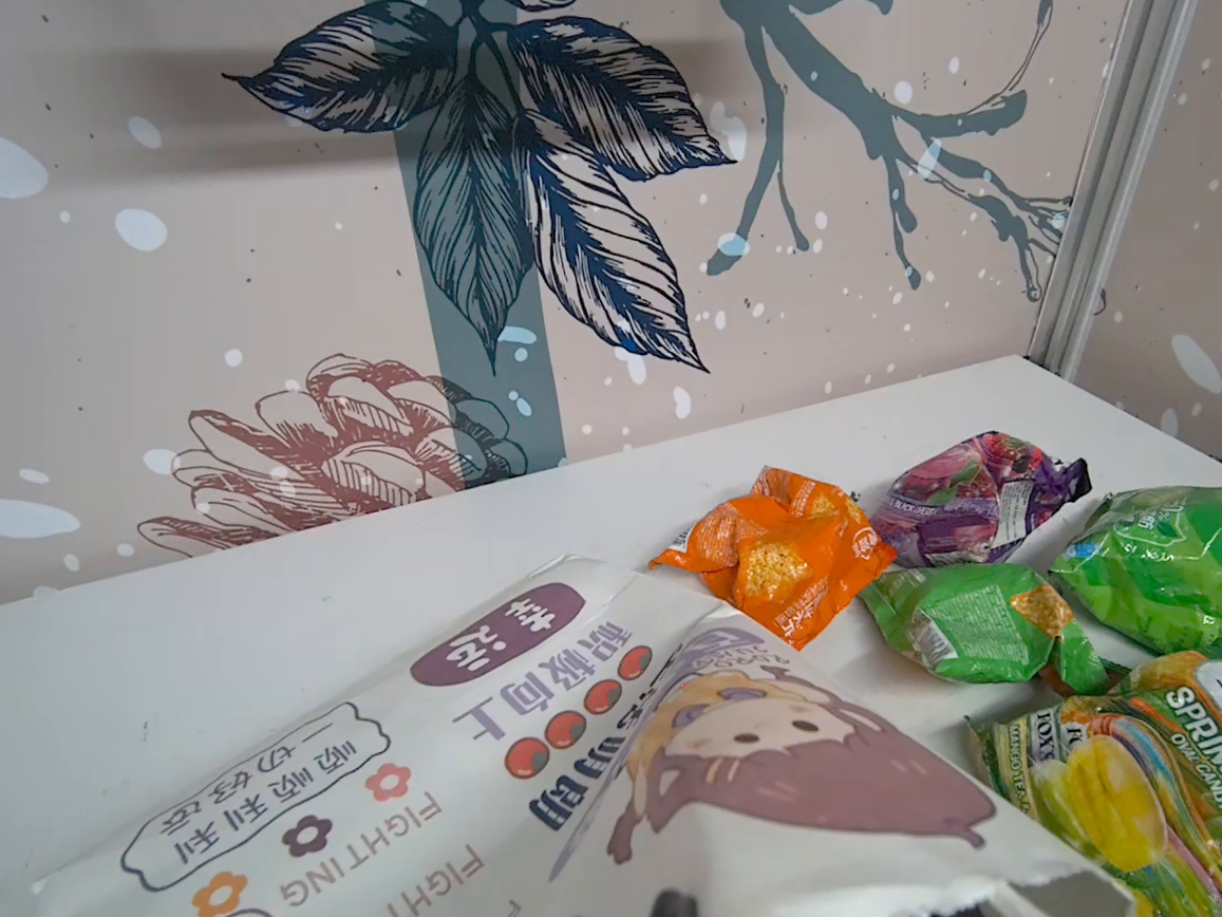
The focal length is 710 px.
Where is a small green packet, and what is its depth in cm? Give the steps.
Location: (980, 619)
Edges: (871, 611), (1086, 632)
Size in the image = √((1086 - 871)² + (632 - 611)²) = 216 px
Real size ≈ 11.9 cm
Depth = focal length · real size / size in the image = 710 · 11.9 / 216 = 39.1 cm
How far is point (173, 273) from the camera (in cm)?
43.7
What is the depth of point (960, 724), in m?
0.399
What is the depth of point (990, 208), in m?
0.695
